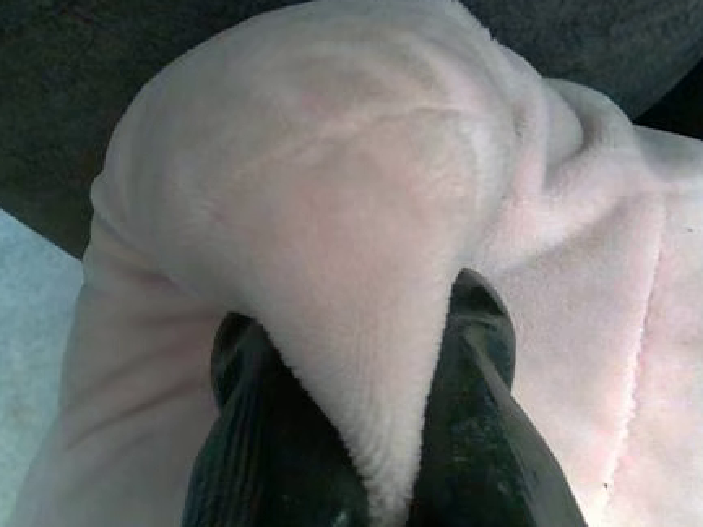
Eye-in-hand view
**From this vantage point, how far off is the spot at column 664, row 198? Answer in centimetres. Digits only.**
12.1

**What's the range from the camera to the spot at column 171, row 342? Answer in centimetres. Digits only.**
11.9

**Estimate the distance between the camera and the spot at column 400, row 17. Answer in centimetres. Digits only.**
8.5

